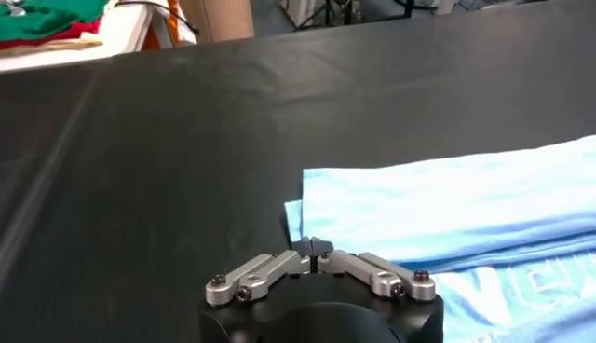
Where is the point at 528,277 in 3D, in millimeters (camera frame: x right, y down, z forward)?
(166, 75, 219)

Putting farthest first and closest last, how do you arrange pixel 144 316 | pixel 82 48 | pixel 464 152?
pixel 82 48
pixel 464 152
pixel 144 316

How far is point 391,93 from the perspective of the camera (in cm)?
38.2

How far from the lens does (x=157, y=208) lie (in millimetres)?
276

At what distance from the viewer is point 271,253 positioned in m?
0.242

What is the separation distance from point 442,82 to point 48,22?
614mm

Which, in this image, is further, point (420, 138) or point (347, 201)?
point (420, 138)

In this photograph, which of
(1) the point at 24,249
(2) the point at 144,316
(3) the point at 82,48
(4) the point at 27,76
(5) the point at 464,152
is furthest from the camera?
(3) the point at 82,48

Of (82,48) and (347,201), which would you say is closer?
(347,201)

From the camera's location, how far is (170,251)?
0.247 meters

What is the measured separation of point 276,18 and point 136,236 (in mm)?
2857

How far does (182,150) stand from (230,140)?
2.02 inches

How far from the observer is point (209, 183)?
29.5cm

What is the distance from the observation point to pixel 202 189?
290mm

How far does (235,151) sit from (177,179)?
64 mm

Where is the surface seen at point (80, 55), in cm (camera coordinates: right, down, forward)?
(-35.6, -19.1, 49.5)

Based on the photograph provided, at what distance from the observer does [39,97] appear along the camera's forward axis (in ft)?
1.347

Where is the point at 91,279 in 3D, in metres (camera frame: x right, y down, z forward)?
(-0.159, 0.082, 0.234)

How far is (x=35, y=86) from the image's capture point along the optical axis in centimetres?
42.9

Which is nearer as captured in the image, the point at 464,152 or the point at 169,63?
the point at 464,152

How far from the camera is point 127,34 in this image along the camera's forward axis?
1.845 ft

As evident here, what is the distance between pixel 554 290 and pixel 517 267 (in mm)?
24

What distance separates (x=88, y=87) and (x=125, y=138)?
0.488 feet
